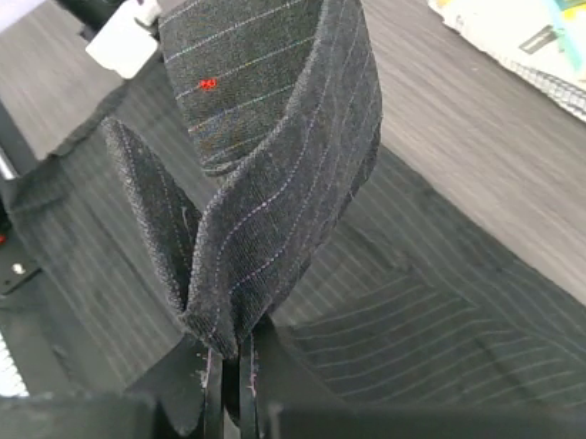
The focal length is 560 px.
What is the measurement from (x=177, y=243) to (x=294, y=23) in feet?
0.275

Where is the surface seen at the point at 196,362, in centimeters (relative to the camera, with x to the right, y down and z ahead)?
(-1.7, 2.5, 9.6)

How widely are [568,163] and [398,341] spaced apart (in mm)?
235

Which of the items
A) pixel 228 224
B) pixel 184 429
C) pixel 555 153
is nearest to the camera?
pixel 184 429

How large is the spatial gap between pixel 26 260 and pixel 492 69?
53.9 centimetres

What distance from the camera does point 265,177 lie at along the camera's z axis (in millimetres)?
107

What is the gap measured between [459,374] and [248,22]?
38.7 centimetres

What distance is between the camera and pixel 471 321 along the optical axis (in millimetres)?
481

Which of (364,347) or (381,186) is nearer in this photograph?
(364,347)

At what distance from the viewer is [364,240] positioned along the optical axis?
533mm

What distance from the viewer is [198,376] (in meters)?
0.090

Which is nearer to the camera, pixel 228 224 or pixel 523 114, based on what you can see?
pixel 228 224

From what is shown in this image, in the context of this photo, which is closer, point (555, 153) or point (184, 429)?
point (184, 429)

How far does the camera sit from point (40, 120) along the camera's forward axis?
0.690 metres

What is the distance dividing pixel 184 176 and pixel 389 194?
0.220 meters

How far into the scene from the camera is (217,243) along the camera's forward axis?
9.7 cm

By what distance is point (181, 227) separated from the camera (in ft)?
0.347

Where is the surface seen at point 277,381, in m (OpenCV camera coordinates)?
(-0.003, 0.026, 0.089)

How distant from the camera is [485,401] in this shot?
0.452 m

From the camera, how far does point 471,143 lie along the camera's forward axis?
1.867ft

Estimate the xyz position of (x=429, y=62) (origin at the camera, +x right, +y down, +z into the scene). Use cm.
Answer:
(14.6, -16.9, 62.0)

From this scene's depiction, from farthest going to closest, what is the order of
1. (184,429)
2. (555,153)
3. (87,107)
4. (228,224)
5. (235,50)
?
(87,107) > (555,153) > (235,50) > (228,224) > (184,429)

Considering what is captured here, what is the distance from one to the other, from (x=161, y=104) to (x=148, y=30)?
0.602 feet
